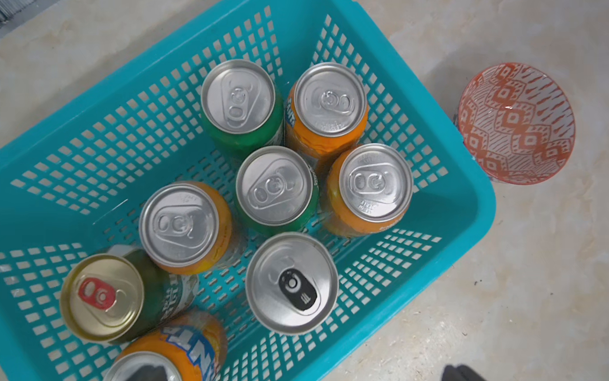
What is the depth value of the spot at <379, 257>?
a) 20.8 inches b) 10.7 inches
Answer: b
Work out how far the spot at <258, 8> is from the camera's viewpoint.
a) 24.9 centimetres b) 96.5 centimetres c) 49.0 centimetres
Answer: a
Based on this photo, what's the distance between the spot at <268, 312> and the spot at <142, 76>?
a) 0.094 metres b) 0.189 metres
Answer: b
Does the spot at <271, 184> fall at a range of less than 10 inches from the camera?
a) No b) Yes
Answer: b
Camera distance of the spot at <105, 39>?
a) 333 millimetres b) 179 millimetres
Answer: a
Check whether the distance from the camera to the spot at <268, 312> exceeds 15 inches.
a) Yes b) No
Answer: b
